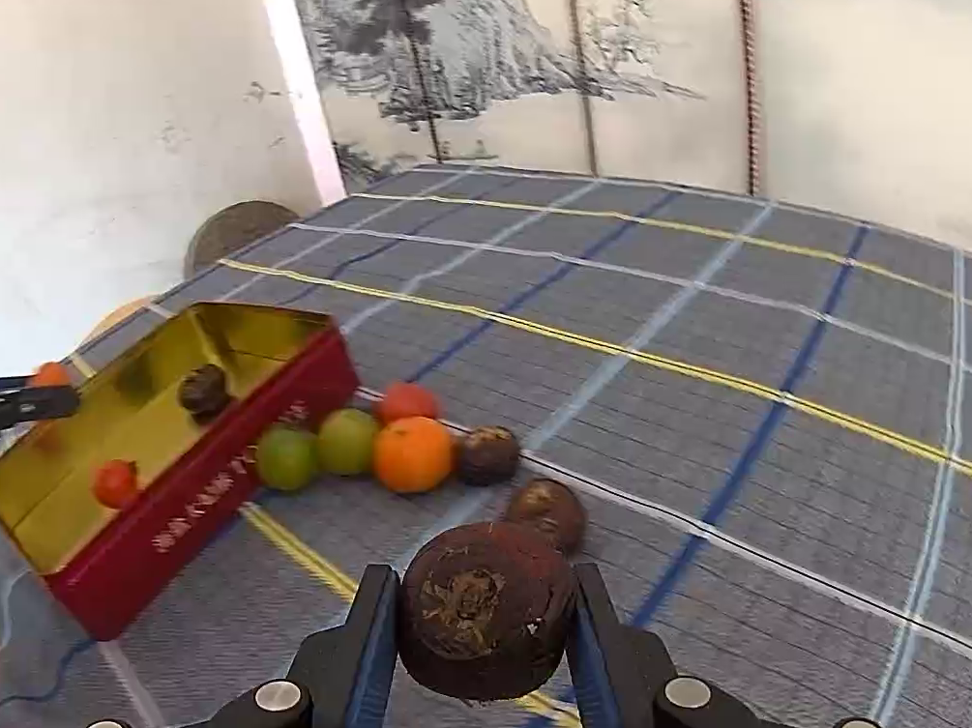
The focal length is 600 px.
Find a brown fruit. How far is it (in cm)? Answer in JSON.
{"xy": [486, 612], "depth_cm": 10.2}
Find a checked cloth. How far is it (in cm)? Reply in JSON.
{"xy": [872, 509], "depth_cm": 23.7}
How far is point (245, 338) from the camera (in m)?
0.444
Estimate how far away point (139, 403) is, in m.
0.417
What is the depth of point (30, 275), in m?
1.317
